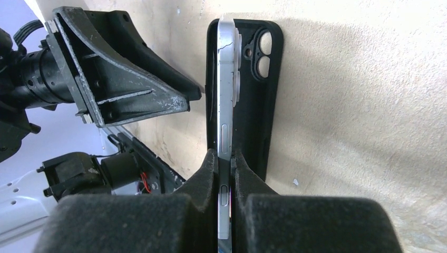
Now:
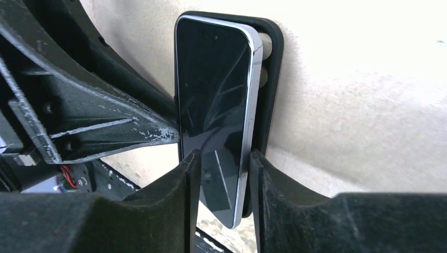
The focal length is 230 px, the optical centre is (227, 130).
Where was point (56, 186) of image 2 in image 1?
[136, 193]
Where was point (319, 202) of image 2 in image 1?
on the gripper
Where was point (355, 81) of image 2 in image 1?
[374, 59]
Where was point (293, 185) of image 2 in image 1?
on the gripper
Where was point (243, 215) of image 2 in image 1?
hidden
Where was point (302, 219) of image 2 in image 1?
on the gripper
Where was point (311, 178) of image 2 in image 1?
[346, 166]
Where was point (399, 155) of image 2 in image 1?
[434, 129]
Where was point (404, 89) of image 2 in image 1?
[424, 58]
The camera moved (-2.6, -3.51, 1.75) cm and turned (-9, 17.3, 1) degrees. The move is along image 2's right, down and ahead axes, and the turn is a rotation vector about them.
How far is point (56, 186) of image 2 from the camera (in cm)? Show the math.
Match in image 1: (136, 193)
Lens distortion: small
Without the rotation = (136, 193) rotated by (9, -17.3, -1) degrees = (48, 166)
Shift in y = 166 - 186 = -20 px
Pixels from centre = 166 - 130 = 36 px
Depth = (focal length * move down - pixels from centre * move ahead) / shift = (230 * (-3.51) - 36 * 1.75) / (-20) = (-807.3 - 63) / (-20) = -870.3 / (-20) = 43.5 cm
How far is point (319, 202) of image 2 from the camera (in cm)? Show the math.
Match in image 1: it moves with the camera, so can't triangulate
Depth by eye ~ 6.8 cm
